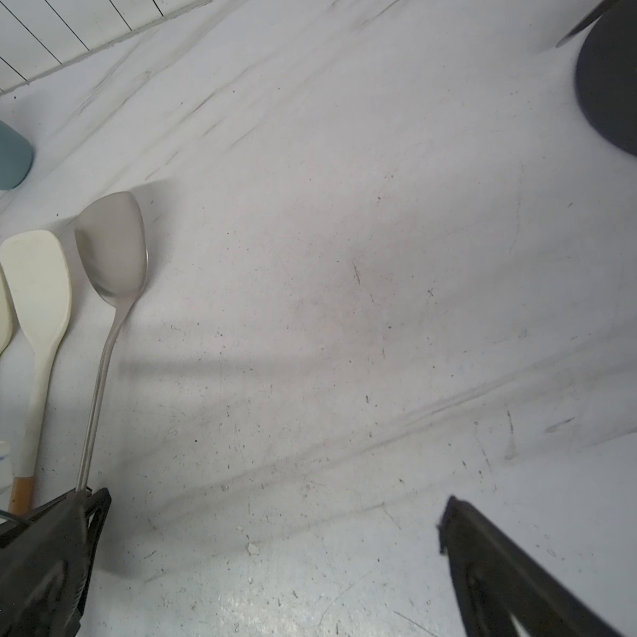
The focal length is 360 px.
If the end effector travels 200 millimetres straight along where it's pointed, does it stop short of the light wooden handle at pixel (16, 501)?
no
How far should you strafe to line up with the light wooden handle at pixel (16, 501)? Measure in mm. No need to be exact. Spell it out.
left by two hundred thirty-three millimetres
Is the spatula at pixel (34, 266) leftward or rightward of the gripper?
left
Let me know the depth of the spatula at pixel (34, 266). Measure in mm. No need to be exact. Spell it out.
three hundred sixty-seven millimetres
